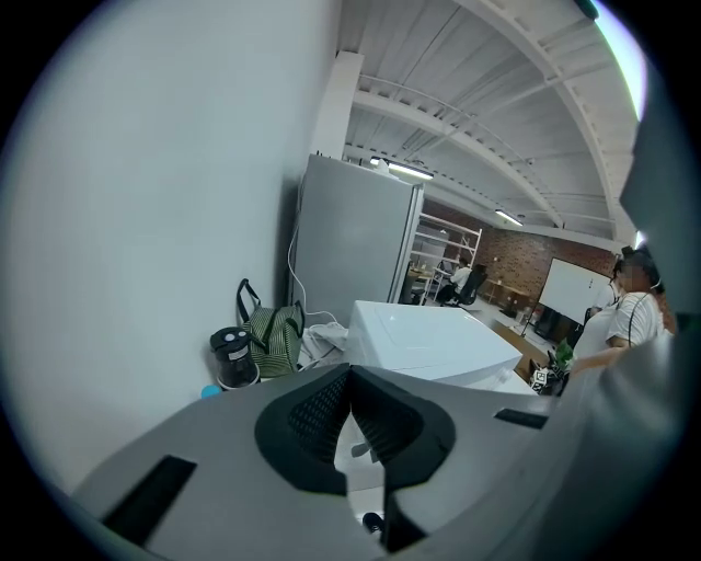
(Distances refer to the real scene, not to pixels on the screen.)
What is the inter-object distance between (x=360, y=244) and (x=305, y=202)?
0.32m

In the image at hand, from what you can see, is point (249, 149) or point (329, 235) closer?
point (249, 149)

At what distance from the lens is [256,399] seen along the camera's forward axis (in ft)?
0.18

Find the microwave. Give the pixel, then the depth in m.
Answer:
(422, 345), 0.339 m

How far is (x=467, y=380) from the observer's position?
0.910ft

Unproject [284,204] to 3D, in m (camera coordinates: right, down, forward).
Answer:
(-0.320, -0.350, 0.729)

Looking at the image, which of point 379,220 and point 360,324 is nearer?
point 360,324

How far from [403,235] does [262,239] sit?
659 mm

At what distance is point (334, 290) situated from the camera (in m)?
0.81

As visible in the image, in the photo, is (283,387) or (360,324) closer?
(283,387)

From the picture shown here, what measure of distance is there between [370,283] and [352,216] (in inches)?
13.61

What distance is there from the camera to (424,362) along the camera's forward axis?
292 mm

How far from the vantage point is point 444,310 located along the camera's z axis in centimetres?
51.0

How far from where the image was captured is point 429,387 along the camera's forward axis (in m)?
0.07

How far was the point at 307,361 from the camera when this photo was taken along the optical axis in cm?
52.2

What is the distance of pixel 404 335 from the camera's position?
0.37 meters

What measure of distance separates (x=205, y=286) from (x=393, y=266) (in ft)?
2.58

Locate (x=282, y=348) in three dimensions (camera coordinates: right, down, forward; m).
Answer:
(-0.192, 0.202, 0.421)
